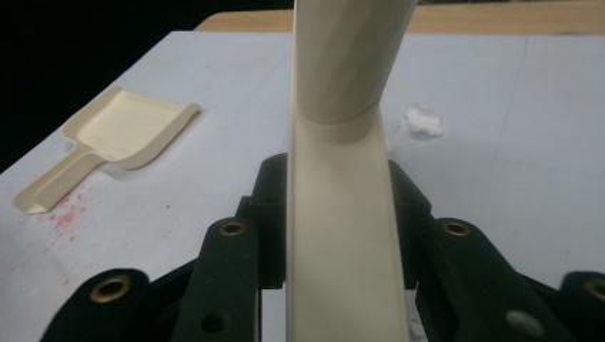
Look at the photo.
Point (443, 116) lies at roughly 245 mm from the camera.
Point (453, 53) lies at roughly 289 mm from the camera.
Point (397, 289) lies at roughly 68 mm from the camera.
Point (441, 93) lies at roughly 261 mm from the camera.
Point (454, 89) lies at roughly 260 mm from the camera.
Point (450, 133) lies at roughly 232 mm from the camera.
